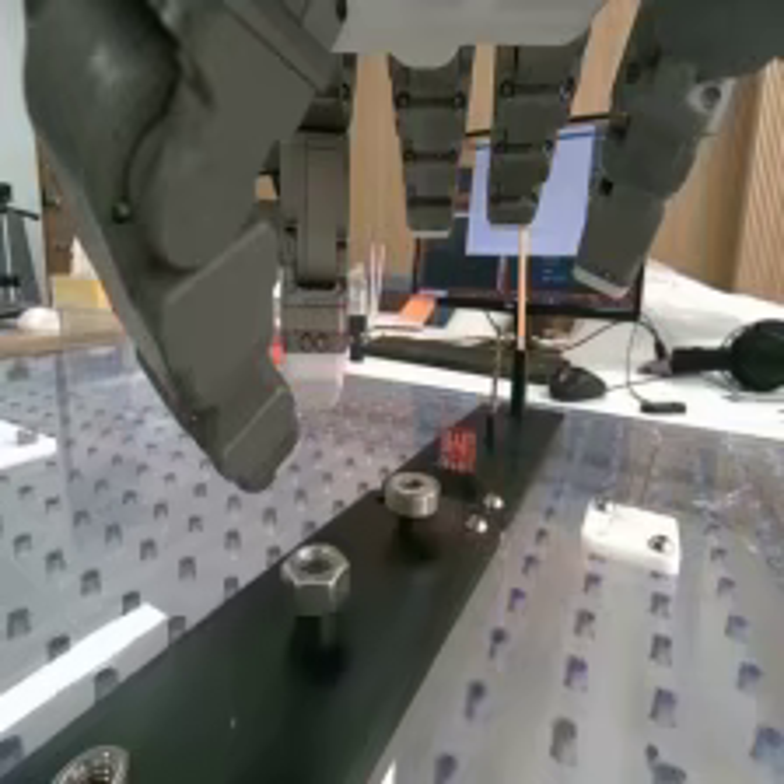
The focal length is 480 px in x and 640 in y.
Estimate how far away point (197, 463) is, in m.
0.291
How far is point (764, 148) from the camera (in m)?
2.054
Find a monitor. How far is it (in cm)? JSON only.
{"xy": [477, 264], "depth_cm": 114.7}
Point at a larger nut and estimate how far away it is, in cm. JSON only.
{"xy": [320, 575], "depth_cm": 14.2}
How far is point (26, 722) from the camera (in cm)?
12.8
